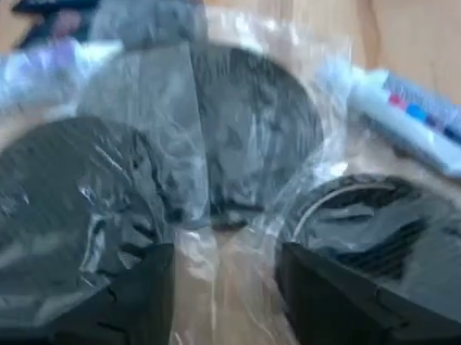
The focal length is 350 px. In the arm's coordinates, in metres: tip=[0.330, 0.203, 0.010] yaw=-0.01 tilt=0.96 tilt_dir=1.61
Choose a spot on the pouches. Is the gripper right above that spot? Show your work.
Pouches: pixel (202, 184)
Going straight down, the gripper lands at: (226, 265)
Offset right in the image ≈ -0.007 m
Offset up in the image ≈ 0.025 m
Image right, in the arm's axes = (cos(yaw), sin(yaw)) = (cos(-0.01), sin(-0.01)) = (1.000, -0.010)
Image up, in the arm's axes = (-sin(yaw), cos(yaw)) = (0.010, 1.000)
Move = offset right · image right + offset up · image up = -0.007 · (1.000, -0.010) + 0.025 · (0.010, 1.000) = (-0.007, 0.025) m
New position = tip + move = (0.330, 0.203) + (-0.007, 0.025) = (0.323, 0.228) m
Length of the move = √((-0.007)² + 0.025²) = 0.026 m
Lined up (within 0.02 m)? 0.026 ≥ 0.02, so no
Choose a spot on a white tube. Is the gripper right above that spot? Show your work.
White tube: pixel (8, 80)
Going straight down, the gripper lands at: (226, 265)
Offset right in the image ≈ -0.095 m
Offset up in the image ≈ 0.086 m
Image right, in the arm's axes = (cos(yaw), sin(yaw)) = (cos(-0.01), sin(-0.01)) = (1.000, -0.010)
Image up, in the arm's axes = (-sin(yaw), cos(yaw)) = (0.010, 1.000)
Move = offset right · image right + offset up · image up = -0.095 · (1.000, -0.010) + 0.086 · (0.010, 1.000) = (-0.094, 0.087) m
New position = tip + move = (0.330, 0.203) + (-0.094, 0.087) = (0.236, 0.290) m
Length of the move = √((-0.094)² + 0.087²) = 0.128 m
Lined up (within 0.02 m)? 0.128 ≥ 0.02, so no
